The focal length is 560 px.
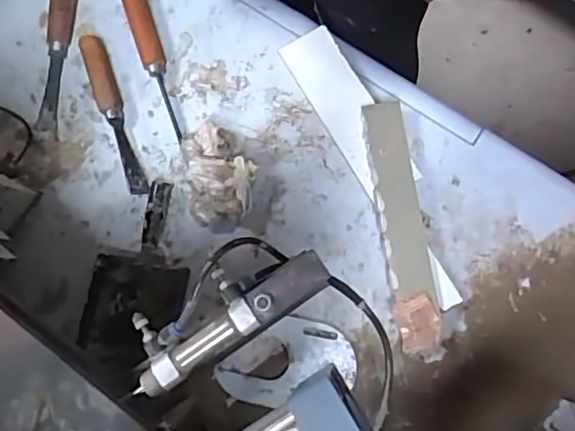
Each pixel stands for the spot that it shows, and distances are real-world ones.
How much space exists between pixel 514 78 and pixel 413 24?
71.9cm

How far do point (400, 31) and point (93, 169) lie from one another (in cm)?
44.9

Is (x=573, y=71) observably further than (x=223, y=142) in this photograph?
Yes

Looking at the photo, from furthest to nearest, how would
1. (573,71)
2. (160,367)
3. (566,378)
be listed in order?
(573,71) → (566,378) → (160,367)

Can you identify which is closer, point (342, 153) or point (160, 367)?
point (160, 367)

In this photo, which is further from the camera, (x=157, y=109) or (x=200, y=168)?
(x=157, y=109)

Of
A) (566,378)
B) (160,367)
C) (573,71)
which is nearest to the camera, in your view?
(160,367)

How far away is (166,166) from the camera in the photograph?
0.760m

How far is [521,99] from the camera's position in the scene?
52.28 inches

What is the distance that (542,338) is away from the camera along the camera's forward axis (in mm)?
682

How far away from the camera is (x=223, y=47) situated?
30.40 inches

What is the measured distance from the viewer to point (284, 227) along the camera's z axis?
73.6 cm

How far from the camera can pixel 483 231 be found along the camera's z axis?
711mm

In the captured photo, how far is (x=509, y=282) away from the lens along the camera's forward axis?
2.291 feet

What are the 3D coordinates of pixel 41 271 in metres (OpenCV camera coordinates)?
(-0.316, 0.071, 0.760)

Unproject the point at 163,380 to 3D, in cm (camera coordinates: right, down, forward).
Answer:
(-9.0, 11.9, 42.8)

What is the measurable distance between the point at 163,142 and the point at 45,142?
0.519ft

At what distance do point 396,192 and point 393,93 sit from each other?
0.139m

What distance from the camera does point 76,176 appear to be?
0.774m

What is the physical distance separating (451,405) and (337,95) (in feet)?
1.365

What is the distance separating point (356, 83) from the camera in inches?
28.83

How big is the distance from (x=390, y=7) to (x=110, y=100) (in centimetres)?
38.2

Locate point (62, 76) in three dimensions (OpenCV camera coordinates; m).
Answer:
(-0.308, -0.192, 0.786)
